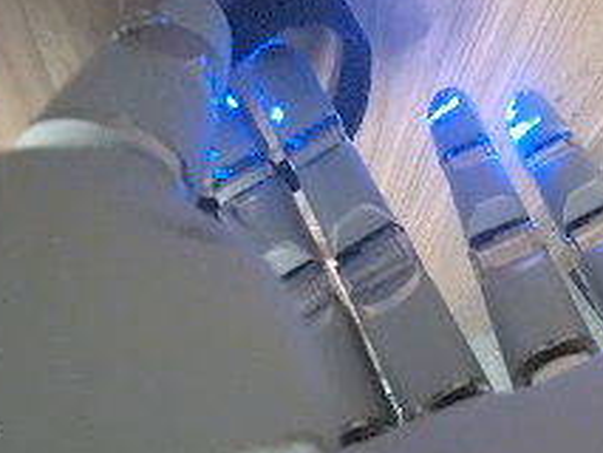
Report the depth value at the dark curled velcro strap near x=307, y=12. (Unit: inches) 5.7
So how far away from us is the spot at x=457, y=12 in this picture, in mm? 193
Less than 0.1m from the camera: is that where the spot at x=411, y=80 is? no
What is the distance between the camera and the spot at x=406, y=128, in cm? 24.1
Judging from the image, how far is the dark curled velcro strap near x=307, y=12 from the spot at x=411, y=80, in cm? 8.0
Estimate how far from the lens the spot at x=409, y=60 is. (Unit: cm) 20.2
